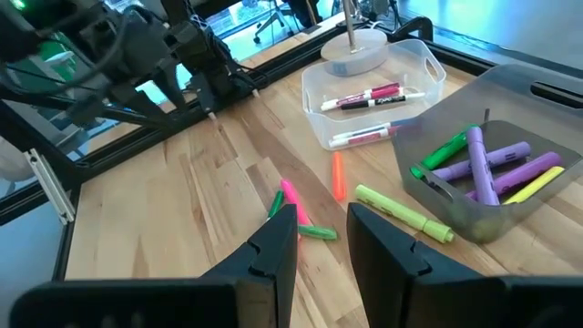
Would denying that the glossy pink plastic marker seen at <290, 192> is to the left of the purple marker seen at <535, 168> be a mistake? yes
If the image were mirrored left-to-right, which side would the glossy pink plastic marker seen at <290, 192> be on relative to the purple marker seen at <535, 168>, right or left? right
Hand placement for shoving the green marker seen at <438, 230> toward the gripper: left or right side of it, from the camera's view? right
